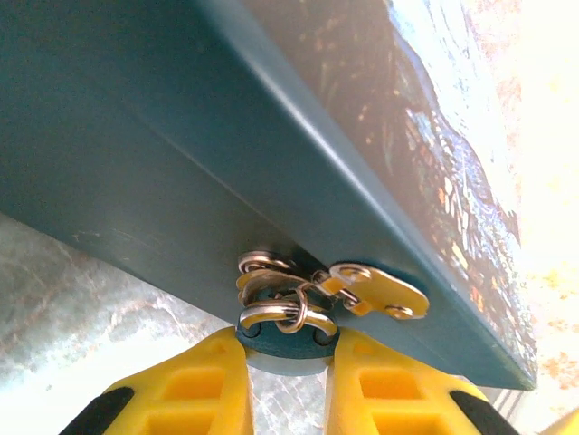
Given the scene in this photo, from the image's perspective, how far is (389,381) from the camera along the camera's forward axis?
7.1cm

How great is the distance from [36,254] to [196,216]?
68 millimetres

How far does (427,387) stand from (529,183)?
0.59 meters

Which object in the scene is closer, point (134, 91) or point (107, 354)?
point (134, 91)

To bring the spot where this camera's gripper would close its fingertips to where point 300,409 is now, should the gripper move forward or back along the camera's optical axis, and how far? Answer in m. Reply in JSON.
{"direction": "forward", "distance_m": 0.091}

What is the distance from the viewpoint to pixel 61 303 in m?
0.11

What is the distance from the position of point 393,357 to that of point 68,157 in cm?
7.4

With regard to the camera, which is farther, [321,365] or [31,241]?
[31,241]

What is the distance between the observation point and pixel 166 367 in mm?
72

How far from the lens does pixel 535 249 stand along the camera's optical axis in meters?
0.54

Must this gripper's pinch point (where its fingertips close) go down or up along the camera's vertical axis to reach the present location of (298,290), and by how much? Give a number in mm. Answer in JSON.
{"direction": "up", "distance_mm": 20}

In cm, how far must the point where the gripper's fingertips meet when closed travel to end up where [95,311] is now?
6.7

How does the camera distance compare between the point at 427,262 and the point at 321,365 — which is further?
the point at 321,365

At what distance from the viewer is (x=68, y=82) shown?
0.04 meters

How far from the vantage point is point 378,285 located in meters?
0.06

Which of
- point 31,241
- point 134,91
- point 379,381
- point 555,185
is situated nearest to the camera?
point 134,91

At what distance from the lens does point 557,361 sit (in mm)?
538

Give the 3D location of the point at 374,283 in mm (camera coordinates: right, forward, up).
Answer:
(16, 62, -11)

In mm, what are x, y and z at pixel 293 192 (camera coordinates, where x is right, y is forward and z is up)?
(1, 49, 4)

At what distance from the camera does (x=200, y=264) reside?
87mm

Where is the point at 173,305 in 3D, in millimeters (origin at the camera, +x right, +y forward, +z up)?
(-42, 134, -33)

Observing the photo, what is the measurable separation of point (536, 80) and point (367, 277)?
23.92 inches

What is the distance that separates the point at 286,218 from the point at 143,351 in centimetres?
10.1

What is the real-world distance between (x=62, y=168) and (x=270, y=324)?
5.3 centimetres

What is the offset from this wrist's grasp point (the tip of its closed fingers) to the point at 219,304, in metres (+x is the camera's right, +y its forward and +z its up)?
(-0.022, 0.020, 0.007)

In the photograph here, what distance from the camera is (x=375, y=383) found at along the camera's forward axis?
0.234ft

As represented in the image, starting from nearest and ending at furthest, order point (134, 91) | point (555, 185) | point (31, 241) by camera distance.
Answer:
1. point (134, 91)
2. point (31, 241)
3. point (555, 185)
